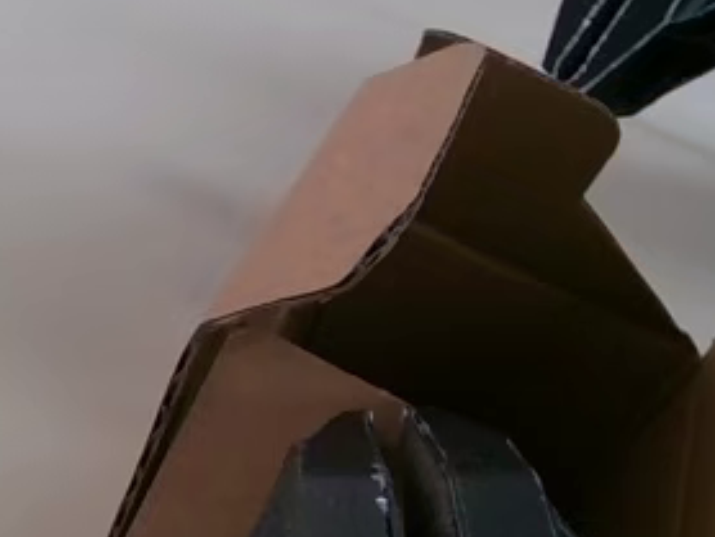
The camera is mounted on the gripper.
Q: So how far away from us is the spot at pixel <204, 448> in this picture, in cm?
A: 10.0 cm.
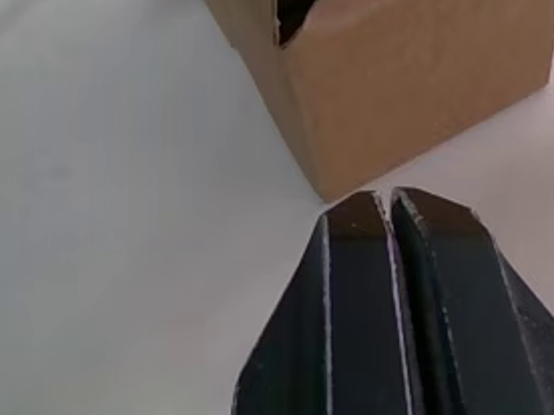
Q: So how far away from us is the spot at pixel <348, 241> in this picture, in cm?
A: 7.8 cm.
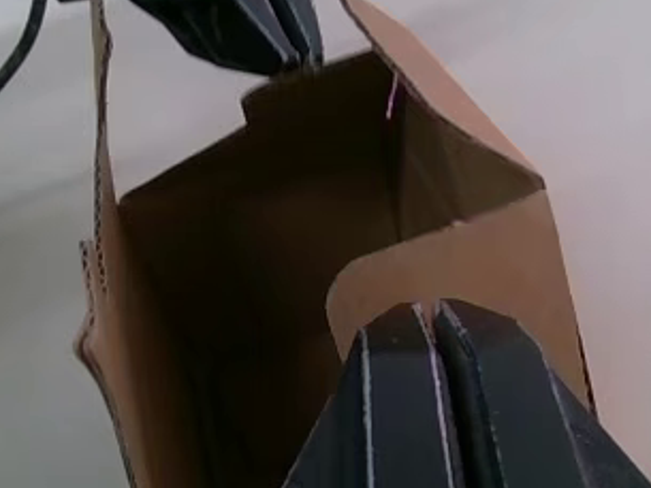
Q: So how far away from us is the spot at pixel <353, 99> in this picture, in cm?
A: 18.1 cm.
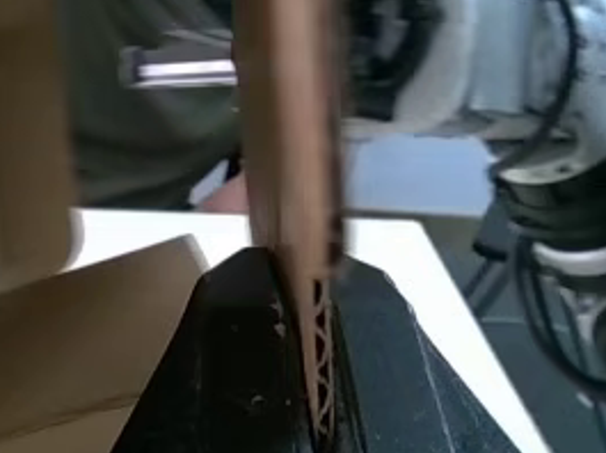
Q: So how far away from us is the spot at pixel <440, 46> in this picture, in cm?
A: 27.6 cm.
